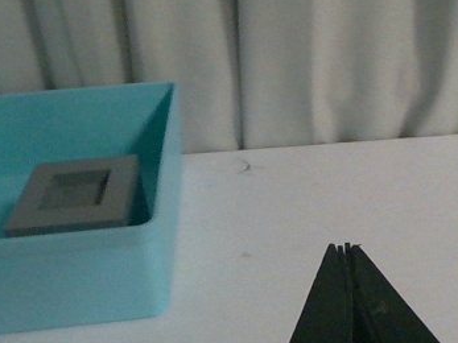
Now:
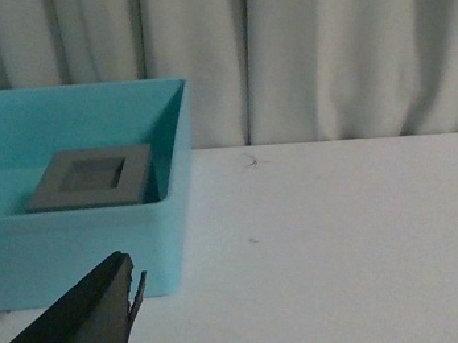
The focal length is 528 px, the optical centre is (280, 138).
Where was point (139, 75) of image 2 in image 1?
[125, 77]
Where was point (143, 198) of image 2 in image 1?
[128, 216]
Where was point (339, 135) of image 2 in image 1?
[336, 138]
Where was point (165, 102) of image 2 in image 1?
[153, 107]
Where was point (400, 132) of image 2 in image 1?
[399, 134]
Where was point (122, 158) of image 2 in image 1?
[106, 171]
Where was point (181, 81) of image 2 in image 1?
[170, 84]
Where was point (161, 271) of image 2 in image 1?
[149, 293]
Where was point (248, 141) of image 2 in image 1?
[241, 145]
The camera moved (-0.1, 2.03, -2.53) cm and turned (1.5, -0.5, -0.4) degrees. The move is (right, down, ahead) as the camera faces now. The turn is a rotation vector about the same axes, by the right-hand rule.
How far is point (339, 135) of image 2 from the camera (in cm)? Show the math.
Same point in image 1: (336, 138)
Lens distortion: small
Corrected for the turn = (336, 138) rotated by (-1.5, 0.5, 0.4) degrees = (341, 152)
Shift in y = 152 - 135 = 17 px
Pixels from centre = 152 - 138 = 14 px
Depth = (focal length * move down - pixels from centre * move ahead) / shift = (528 * 2.03 - 14 * (-2.53)) / 17 = (1071.84 - (-35.42)) / 17 = 1107.26 / 17 = 65.1 cm
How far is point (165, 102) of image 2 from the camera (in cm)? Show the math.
Same point in image 1: (153, 107)
Lens distortion: small
Corrected for the turn = (153, 107) rotated by (-1.5, 0.5, 0.4) degrees = (158, 120)
Shift in y = 120 - 102 = 18 px
Pixels from centre = 120 - 138 = -18 px
Depth = (focal length * move down - pixels from centre * move ahead) / shift = (528 * 2.03 - (-18) * (-2.53)) / 18 = (1071.84 - 45.54) / 18 = 1026.3 / 18 = 57.0 cm
